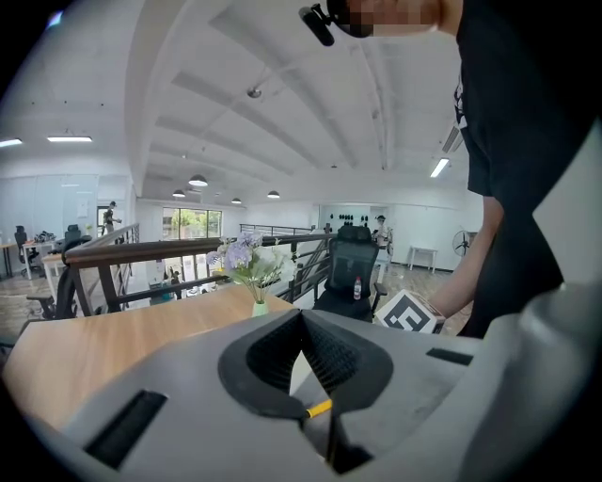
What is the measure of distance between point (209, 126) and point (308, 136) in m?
2.562

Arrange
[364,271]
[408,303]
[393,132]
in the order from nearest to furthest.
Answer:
[408,303] → [364,271] → [393,132]

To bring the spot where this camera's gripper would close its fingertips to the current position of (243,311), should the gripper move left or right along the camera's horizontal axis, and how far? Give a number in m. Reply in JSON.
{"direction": "left", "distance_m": 0.256}

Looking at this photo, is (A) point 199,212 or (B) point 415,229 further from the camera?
(A) point 199,212

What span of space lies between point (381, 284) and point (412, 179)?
4.688 meters

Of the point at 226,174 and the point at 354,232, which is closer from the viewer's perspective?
the point at 354,232

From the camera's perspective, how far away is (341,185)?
489.7 centimetres

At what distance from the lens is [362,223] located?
5028mm

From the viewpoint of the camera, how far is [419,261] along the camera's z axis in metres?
3.788

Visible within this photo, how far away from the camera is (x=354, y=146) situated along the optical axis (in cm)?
347.8

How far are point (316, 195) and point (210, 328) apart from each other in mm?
5332

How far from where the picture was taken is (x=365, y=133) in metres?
2.783

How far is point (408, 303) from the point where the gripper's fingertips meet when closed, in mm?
153

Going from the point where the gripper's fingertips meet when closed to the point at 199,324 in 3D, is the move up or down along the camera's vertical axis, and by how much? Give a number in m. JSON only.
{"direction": "down", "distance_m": 0.252}

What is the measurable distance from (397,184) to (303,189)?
3.444 meters

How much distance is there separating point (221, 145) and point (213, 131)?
1.526ft

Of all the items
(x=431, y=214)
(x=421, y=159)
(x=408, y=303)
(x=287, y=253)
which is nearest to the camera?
(x=408, y=303)

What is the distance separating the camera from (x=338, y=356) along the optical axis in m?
0.063

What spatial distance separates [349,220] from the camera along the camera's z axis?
523.3cm

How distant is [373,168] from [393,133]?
2.086 metres

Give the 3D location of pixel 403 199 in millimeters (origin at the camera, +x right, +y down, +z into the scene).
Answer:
(3355, -1390, 4002)

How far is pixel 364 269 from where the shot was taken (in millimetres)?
1328

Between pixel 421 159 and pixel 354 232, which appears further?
pixel 421 159

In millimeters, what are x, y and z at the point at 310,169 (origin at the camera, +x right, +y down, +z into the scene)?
(386, -2857, 5327)

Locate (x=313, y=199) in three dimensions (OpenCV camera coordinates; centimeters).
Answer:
(47.7, -161.1, 528.8)

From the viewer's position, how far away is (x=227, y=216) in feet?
19.200

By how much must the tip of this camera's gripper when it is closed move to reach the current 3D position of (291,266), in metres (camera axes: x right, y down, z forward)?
(-0.038, 0.024, 0.311)
